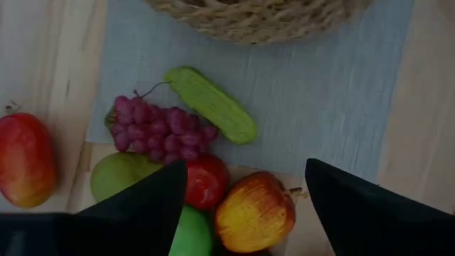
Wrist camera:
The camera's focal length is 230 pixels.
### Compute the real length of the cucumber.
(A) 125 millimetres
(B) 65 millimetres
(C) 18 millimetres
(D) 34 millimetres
A

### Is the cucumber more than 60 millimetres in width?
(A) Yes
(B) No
B

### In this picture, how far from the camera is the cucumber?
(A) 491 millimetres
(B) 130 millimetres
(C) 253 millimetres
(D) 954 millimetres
C

